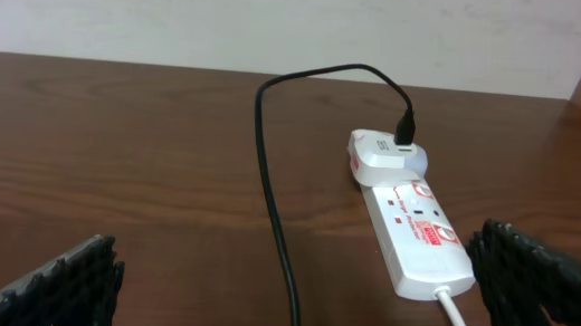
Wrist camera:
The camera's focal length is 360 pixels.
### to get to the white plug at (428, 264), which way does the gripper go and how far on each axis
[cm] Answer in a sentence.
Using the gripper's own axes, the move from the fingertips to the white plug at (428, 264) is 10.8 cm right, 13.1 cm down and 13.2 cm forward.

